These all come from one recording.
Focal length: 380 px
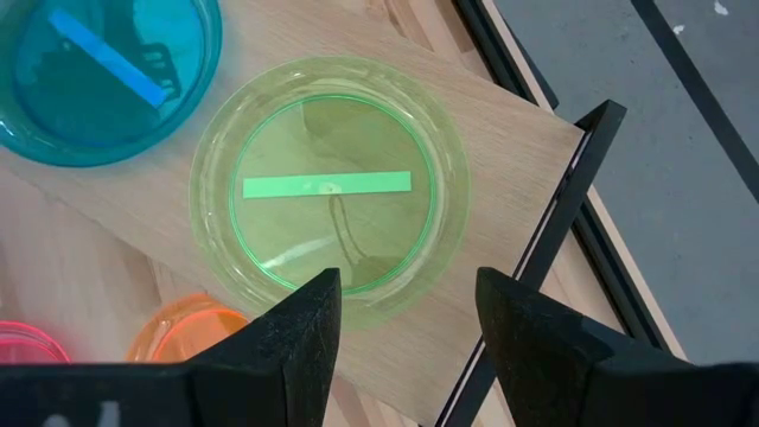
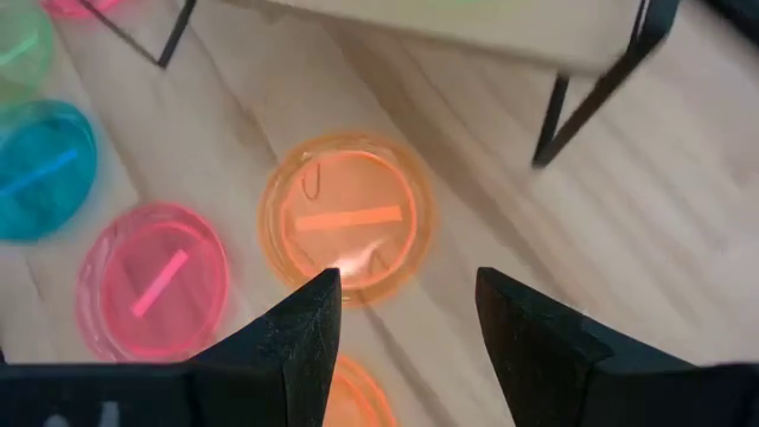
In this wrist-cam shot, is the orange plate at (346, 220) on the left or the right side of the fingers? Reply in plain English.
Left!
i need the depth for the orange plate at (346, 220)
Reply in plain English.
Maybe 347mm.
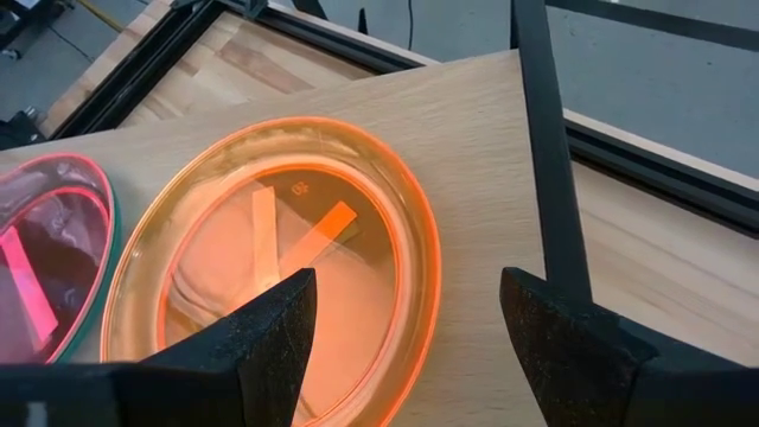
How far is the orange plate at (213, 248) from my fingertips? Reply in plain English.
That's about 127mm.
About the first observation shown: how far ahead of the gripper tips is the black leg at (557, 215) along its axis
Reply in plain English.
Around 101mm to go.
